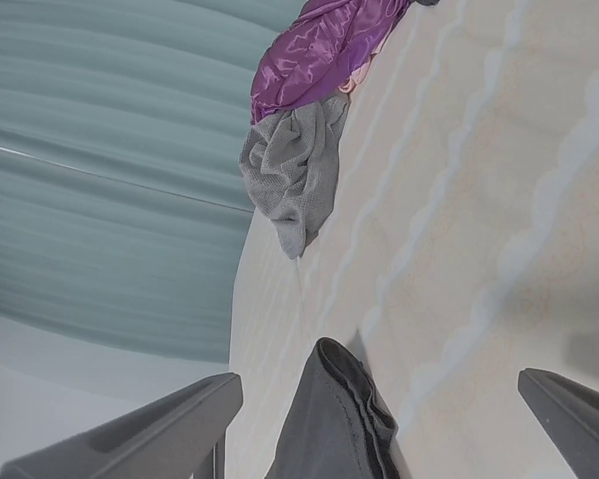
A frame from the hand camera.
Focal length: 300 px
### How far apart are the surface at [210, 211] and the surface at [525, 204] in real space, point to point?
Around 184.5 centimeters.

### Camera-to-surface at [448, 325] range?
14.4 centimeters or so.

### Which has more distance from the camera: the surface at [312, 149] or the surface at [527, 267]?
The surface at [312, 149] lies farther out.

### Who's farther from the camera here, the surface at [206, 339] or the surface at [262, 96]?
The surface at [206, 339].

